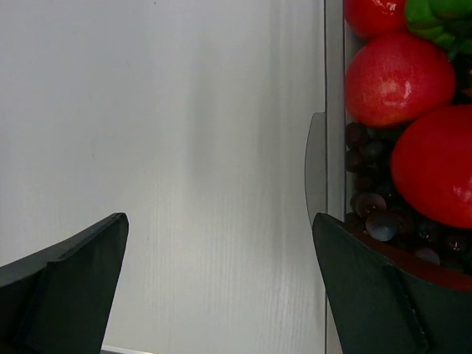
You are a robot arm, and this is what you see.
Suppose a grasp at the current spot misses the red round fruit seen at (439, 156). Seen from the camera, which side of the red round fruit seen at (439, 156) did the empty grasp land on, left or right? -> Left
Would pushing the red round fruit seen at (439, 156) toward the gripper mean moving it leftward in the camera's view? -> Yes
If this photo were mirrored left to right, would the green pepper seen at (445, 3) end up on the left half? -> Yes
